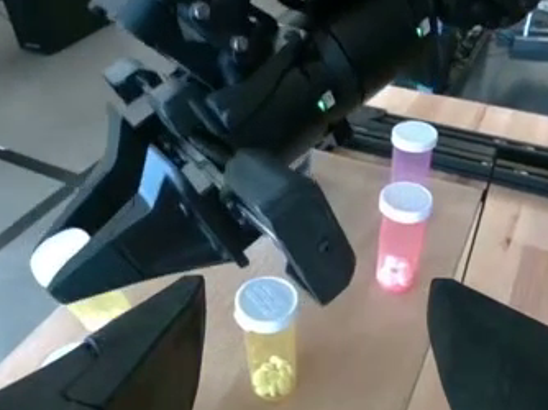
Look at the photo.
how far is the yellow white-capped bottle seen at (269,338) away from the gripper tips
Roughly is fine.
Around 12 cm, I'd say.

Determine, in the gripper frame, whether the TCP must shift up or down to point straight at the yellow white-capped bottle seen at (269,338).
You'd move down.

